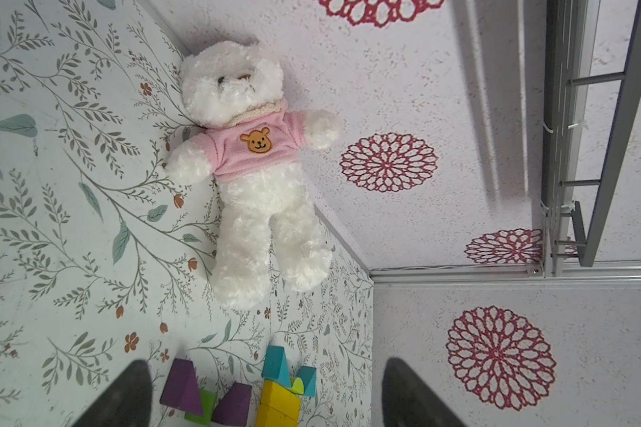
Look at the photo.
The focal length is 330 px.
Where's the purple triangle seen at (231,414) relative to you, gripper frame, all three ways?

Left 0.047 metres, down 0.302 metres and forward 0.166 metres.

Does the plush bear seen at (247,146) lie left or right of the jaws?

Left.

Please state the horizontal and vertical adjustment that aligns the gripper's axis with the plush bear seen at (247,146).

Left 0.031 metres and down 0.050 metres.

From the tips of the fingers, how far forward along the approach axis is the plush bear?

About 0.313 metres.

